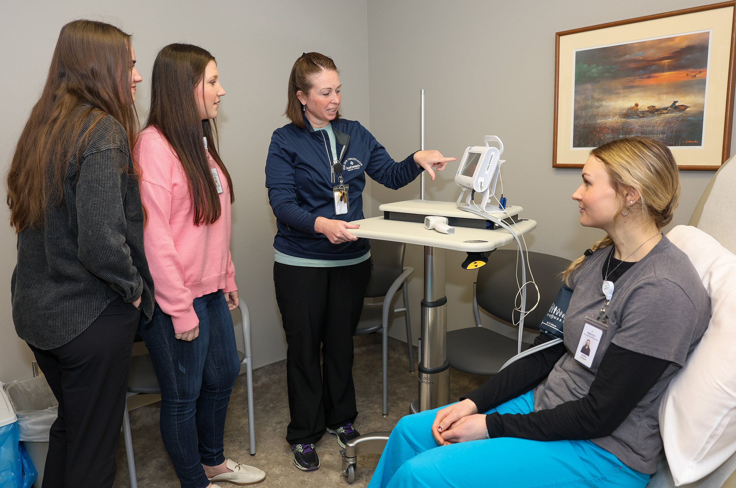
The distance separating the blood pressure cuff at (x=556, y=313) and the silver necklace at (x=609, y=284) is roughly 0.23 m.
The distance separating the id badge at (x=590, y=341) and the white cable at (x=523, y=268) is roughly 0.45 m.
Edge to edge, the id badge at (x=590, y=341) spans 0.06 m.
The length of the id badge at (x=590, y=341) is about 0.12 m.
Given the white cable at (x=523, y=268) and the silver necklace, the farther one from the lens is the white cable.
